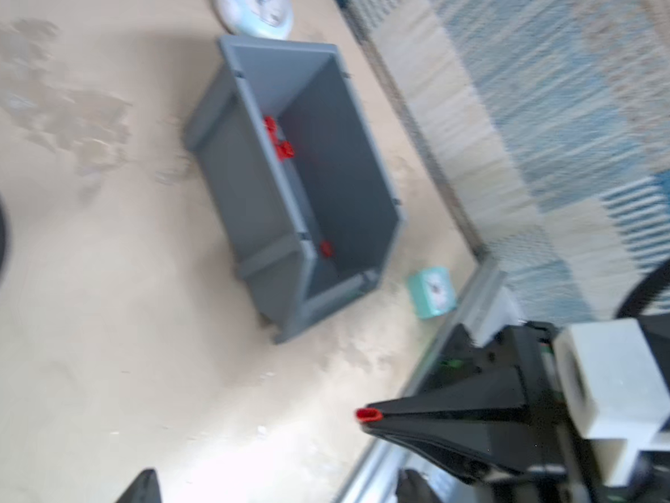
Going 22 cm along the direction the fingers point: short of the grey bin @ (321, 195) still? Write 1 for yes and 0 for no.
1
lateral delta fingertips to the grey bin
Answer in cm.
4.7 cm to the right
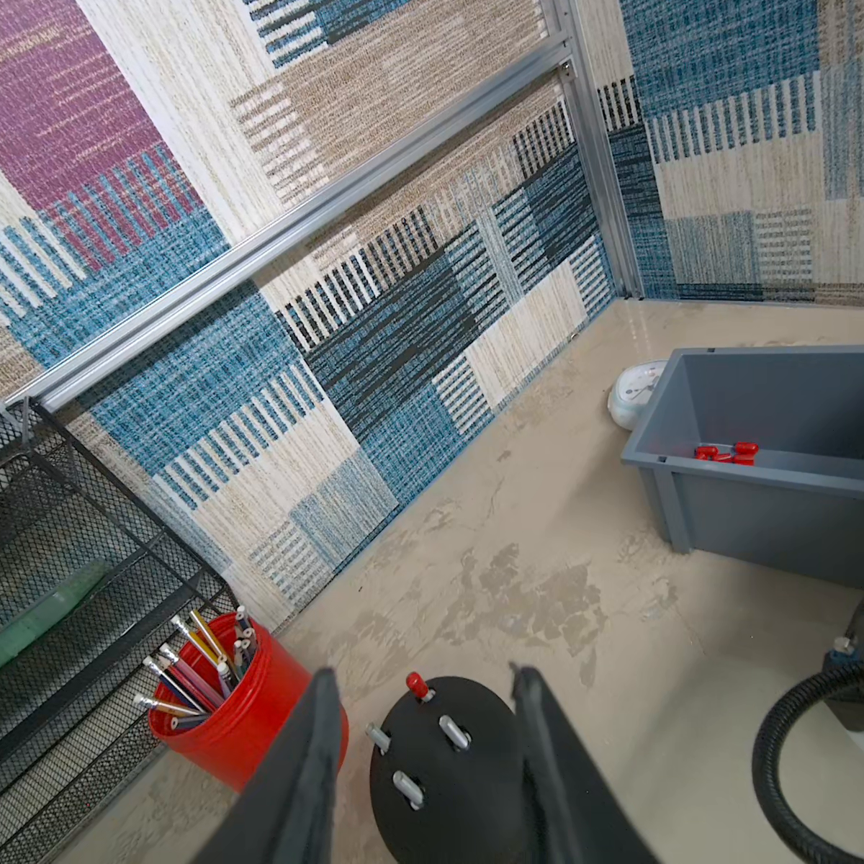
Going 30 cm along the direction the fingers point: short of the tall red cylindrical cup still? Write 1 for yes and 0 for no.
0
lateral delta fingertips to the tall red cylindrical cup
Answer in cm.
16.1 cm to the left
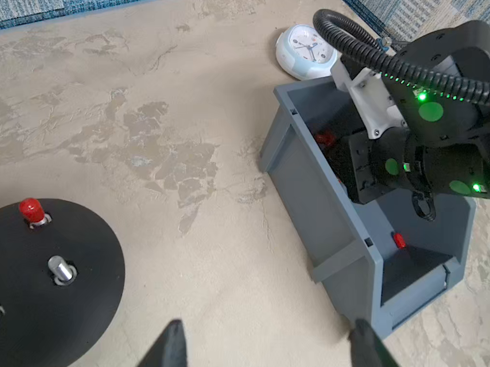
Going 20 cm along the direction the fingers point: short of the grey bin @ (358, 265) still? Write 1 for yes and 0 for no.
0
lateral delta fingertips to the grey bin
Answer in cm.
8.0 cm to the right
